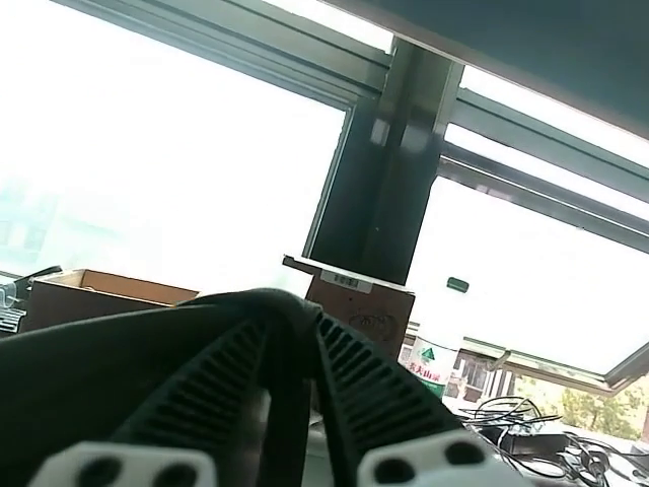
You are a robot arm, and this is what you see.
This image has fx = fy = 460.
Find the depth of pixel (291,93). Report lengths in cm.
It's roughly 80.9 centimeters from the lens.

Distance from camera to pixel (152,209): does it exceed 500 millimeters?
yes

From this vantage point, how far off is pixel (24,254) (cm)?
78.7 centimeters from the camera.

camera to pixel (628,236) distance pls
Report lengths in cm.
About 93.3 centimeters from the camera.

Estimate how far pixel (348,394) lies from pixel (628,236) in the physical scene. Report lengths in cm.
About 104.0 centimeters.

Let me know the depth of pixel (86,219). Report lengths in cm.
It's about 80.6 centimeters away.

